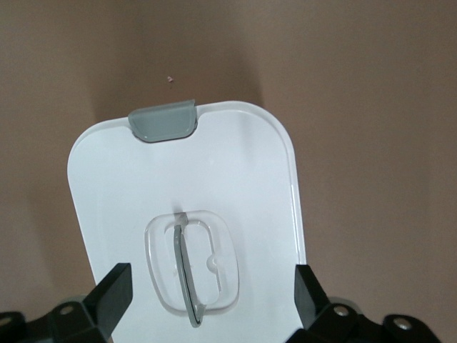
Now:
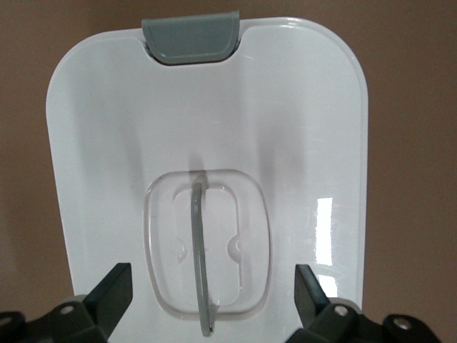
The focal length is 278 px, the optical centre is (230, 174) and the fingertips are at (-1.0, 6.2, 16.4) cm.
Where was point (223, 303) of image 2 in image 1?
[208, 302]
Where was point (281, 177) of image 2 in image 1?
[238, 213]
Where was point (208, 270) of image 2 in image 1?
[194, 280]
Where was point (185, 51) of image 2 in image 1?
[160, 133]
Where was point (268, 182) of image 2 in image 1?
[229, 217]
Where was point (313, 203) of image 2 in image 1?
[263, 229]
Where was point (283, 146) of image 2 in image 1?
[236, 192]
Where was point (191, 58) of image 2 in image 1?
[165, 137]
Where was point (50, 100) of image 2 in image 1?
[70, 171]
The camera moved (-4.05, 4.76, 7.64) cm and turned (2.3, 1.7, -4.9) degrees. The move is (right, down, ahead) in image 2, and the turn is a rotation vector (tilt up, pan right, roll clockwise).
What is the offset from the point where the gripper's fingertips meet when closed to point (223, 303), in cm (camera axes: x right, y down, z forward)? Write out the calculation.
Same point in image 1: (208, 302)
Lens distortion: small
Corrected for the turn = (208, 302) rotated by (-2.3, -1.7, 4.9) degrees = (188, 313)
Parallax in x = 188 - 223 = -35 px
Pixels from centre = 188 - 230 = -42 px
Depth = (focal length * move right - pixels from centre * move ahead) / parallax = (278 * (-4.05) - (-42) * 7.64) / (-35) = (-1125.9 - (-320.88)) / (-35) = -805.02 / (-35) = 23.0 cm
Right of the camera = (x - centre x) * depth / focal length = (223 - 230) * 23.0 / 278 = -0.6 cm
Down from the camera = (y - centre y) * depth / focal length = (303 - 174) * 23.0 / 278 = 10.7 cm
From the fingertips = (right, down, depth) - fingertips = (-0.6, 10.7, 23.0) - (-1.0, 6.2, 16.4) = (0.4, 4.5, 6.6) cm
Between the fingers? no
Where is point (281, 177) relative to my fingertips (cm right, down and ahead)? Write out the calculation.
Same point in image 1: (238, 213)
Lens distortion: small
Corrected for the turn = (238, 213) rotated by (-2.3, -1.7, 4.9) degrees = (226, 225)
Parallax in x = 226 - 281 = -55 px
Pixels from centre = 226 - 230 = -4 px
Depth = (focal length * move right - pixels from centre * move ahead) / parallax = (278 * (-4.05) - (-4) * 7.64) / (-55) = (-1125.9 - (-30.56)) / (-55) = -1095.34 / (-55) = 19.9 cm
Right of the camera = (x - centre x) * depth / focal length = (281 - 230) * 19.9 / 278 = 3.7 cm
Down from the camera = (y - centre y) * depth / focal length = (177 - 174) * 19.9 / 278 = 0.2 cm
From the fingertips = (right, down, depth) - fingertips = (3.7, 0.2, 19.9) - (-1.0, 6.2, 16.4) = (4.7, -6.0, 3.5) cm
Between the fingers? no
